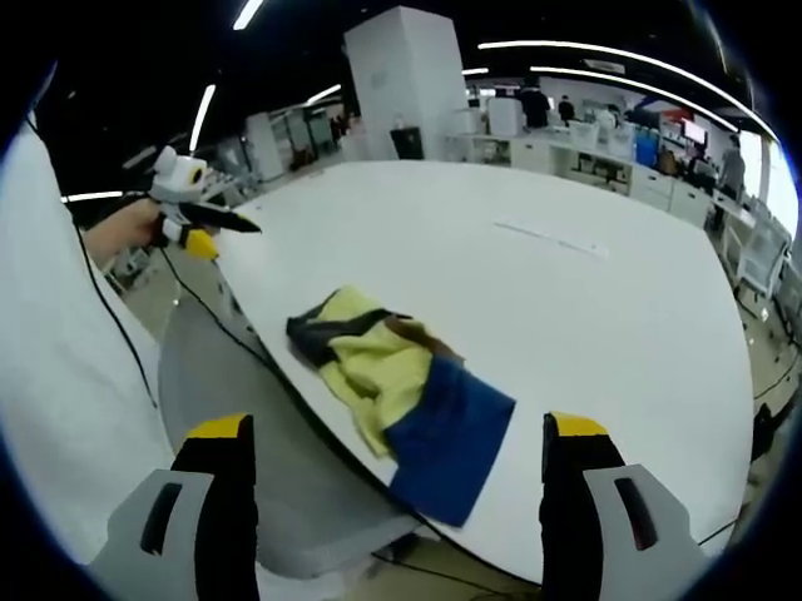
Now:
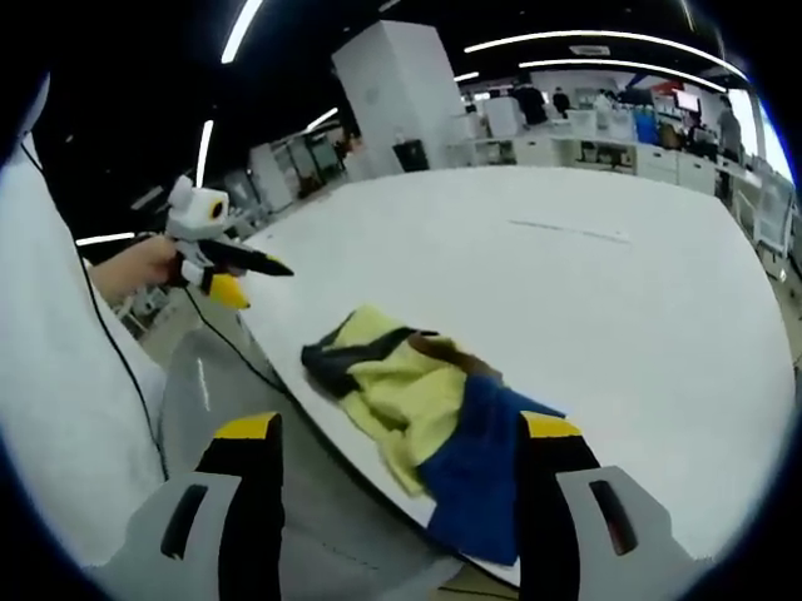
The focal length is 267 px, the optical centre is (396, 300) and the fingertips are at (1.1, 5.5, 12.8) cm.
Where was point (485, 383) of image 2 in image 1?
[447, 365]
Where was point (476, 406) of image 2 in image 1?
[438, 383]
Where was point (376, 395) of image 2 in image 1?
[352, 366]
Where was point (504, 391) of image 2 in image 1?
[464, 374]
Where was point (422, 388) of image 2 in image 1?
[394, 364]
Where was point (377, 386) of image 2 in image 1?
[354, 358]
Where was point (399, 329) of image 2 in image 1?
[377, 310]
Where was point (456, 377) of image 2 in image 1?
[424, 357]
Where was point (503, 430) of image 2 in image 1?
[462, 407]
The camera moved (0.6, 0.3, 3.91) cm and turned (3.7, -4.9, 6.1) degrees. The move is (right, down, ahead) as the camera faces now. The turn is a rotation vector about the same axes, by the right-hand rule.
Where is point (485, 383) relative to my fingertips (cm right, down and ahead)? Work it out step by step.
Same point in image 1: (447, 365)
Lens distortion: small
With the camera's turn undone = (447, 365) rotated by (-3.7, 4.9, -6.1) degrees = (480, 378)
Shift in x = 480 - 485 = -5 px, too small to triangulate
Estimated depth ≈ 22.6 cm
Right of the camera ≈ 8.2 cm
Down from the camera ≈ 7.6 cm
Offset = (right, down, depth) - fingertips = (8.2, 7.6, 22.6) - (1.1, 5.5, 12.8) = (7.1, 2.1, 9.8) cm
Between the fingers? no
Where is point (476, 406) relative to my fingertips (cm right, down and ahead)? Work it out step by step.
Same point in image 1: (438, 383)
Lens distortion: small
With the camera's turn undone = (438, 383) rotated by (-3.7, 4.9, -6.1) degrees = (473, 398)
Shift in y = 398 - 406 = -8 px, too small to triangulate
Estimated depth ≈ 22.1 cm
Right of the camera ≈ 7.3 cm
Down from the camera ≈ 9.6 cm
Offset = (right, down, depth) - fingertips = (7.3, 9.6, 22.1) - (1.1, 5.5, 12.8) = (6.2, 4.1, 9.3) cm
Between the fingers? no
